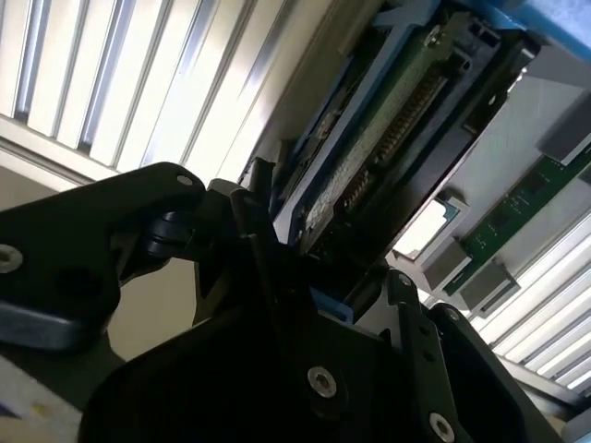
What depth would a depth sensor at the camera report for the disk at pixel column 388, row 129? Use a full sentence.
Along the camera's viewing axis, the disk at pixel column 388, row 129 is 8.1 cm out.
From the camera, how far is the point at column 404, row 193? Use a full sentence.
Measured from the camera, the point at column 404, row 193 is 8.3 cm away.
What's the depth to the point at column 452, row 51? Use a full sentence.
The range from the camera to the point at column 452, row 51 is 6.8 cm.
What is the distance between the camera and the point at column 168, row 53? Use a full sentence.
Along the camera's viewing axis, the point at column 168, row 53 is 21.2 cm out.
